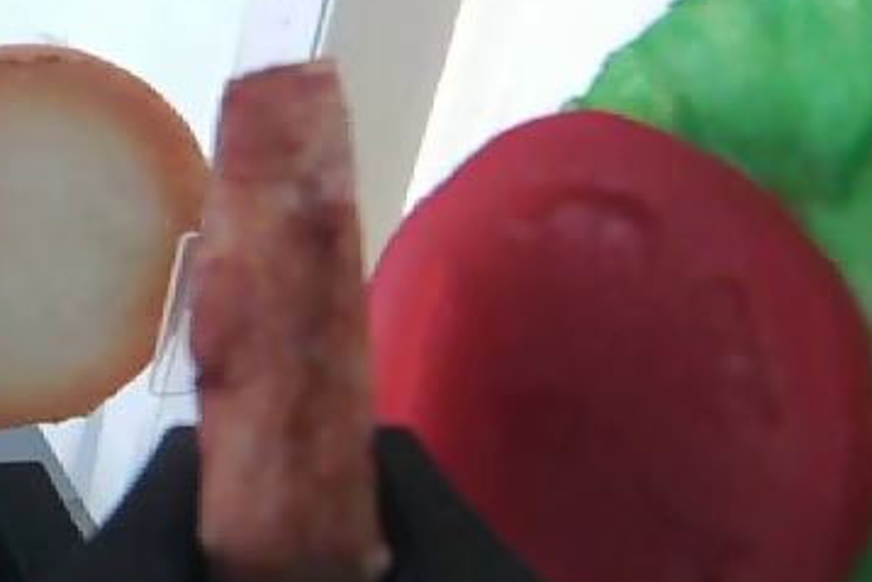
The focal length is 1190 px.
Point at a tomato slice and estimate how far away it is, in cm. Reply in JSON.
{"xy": [627, 356], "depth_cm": 14.8}
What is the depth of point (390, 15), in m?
0.224
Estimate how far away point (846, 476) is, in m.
0.127
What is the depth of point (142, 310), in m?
0.293
